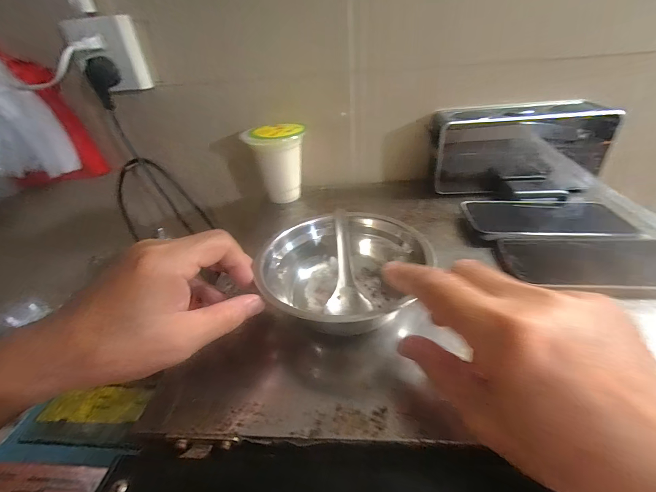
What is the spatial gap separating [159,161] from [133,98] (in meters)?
0.092

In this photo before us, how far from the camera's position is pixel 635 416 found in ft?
0.381

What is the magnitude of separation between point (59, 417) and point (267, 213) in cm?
43.1

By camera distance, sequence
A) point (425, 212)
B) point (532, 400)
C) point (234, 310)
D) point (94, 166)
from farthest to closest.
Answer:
point (94, 166)
point (425, 212)
point (234, 310)
point (532, 400)

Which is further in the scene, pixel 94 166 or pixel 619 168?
pixel 94 166

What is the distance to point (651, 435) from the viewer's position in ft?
0.370

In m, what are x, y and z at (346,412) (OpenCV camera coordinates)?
(0.012, 0.110, 0.202)

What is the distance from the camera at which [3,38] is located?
46.1cm

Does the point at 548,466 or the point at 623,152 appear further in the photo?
the point at 623,152

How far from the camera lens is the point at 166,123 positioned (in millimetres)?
483

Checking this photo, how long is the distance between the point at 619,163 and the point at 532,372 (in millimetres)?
525

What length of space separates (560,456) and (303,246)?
0.774 ft

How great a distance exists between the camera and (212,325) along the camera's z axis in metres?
0.204

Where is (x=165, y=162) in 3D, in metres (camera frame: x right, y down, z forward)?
(-0.264, -0.136, 0.499)

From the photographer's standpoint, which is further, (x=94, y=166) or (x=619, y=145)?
(x=94, y=166)

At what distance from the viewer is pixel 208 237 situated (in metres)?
0.208

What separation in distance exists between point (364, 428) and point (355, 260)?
0.144 metres

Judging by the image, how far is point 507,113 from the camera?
0.410 meters

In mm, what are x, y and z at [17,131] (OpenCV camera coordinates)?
(-458, -169, 451)

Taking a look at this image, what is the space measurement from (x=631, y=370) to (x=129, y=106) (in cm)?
57.5

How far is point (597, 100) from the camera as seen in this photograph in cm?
44.3

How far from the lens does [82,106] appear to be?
47.9 centimetres

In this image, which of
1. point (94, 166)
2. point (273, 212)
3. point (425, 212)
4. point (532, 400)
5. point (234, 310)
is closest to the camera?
point (532, 400)
